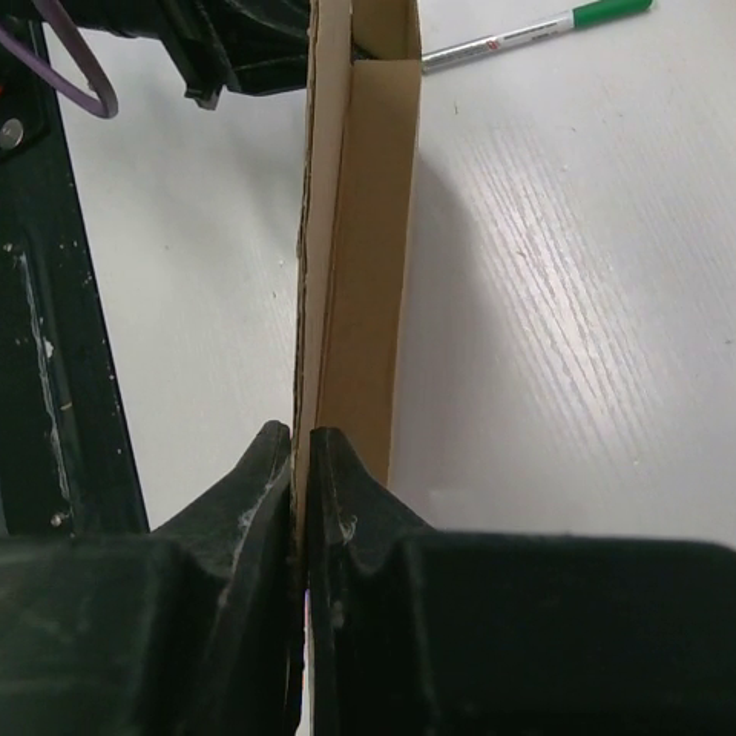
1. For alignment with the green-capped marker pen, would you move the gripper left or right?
right
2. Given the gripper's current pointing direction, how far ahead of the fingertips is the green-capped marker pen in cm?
30.7 centimeters
